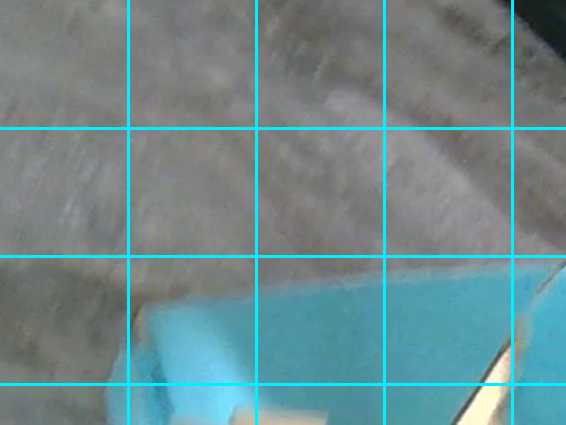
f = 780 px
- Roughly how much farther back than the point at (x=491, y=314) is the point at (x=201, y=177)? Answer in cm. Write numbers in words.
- Eighteen centimetres.
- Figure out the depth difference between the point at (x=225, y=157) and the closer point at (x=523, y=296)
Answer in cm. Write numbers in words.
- Nineteen centimetres.
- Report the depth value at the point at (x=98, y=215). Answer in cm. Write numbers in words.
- Twenty-four centimetres.
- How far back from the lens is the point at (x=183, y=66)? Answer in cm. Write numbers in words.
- Twenty-nine centimetres.
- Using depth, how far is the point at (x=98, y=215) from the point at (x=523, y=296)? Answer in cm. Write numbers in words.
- Seventeen centimetres.
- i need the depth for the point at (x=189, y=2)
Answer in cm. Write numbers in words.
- Thirty-two centimetres.
